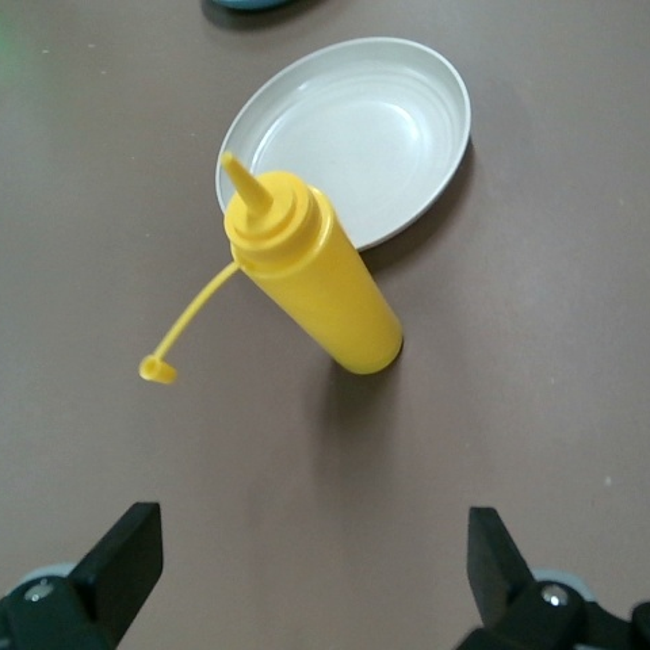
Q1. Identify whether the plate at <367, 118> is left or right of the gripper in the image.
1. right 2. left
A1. 1

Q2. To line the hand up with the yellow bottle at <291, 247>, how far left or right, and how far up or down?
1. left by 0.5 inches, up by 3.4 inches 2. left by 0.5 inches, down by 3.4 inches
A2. 1

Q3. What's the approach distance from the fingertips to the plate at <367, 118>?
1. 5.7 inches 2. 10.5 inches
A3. 2

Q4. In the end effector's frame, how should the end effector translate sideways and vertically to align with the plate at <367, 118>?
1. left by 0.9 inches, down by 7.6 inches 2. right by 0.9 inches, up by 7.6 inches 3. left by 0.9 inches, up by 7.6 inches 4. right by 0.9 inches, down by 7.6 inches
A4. 2

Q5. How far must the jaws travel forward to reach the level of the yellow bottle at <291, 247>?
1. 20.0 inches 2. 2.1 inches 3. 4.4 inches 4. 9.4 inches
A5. 2

